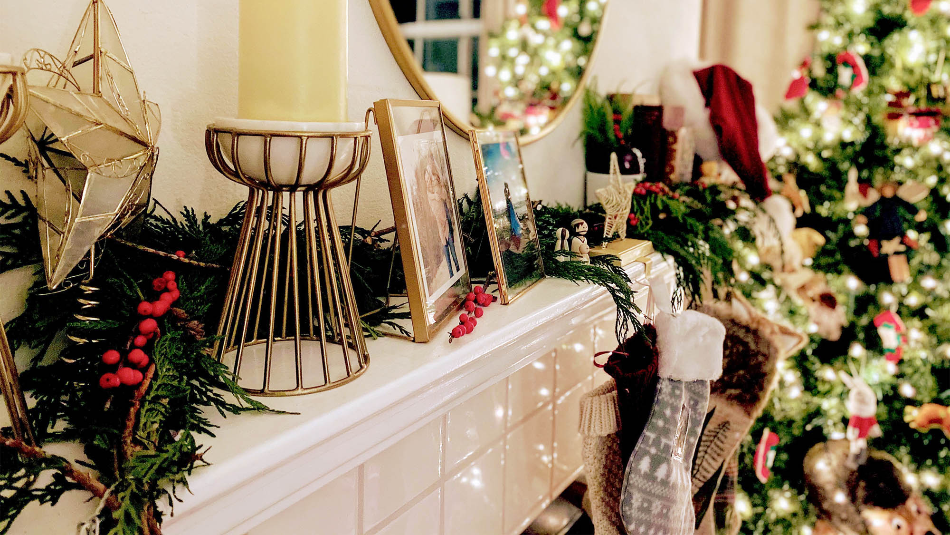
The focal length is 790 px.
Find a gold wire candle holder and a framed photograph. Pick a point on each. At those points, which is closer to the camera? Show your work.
Gold wire candle holder: pixel (290, 258), depth ≈ 60.4 cm
Framed photograph: pixel (422, 211), depth ≈ 68.1 cm
Comparison: 60.4 < 68.1
Answer: gold wire candle holder
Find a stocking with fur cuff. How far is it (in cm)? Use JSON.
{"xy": [737, 396], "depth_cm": 115.0}
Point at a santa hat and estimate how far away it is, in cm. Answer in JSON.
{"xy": [723, 119], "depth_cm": 140.6}
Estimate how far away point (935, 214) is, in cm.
174.2
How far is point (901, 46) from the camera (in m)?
1.719
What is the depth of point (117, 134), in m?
0.525
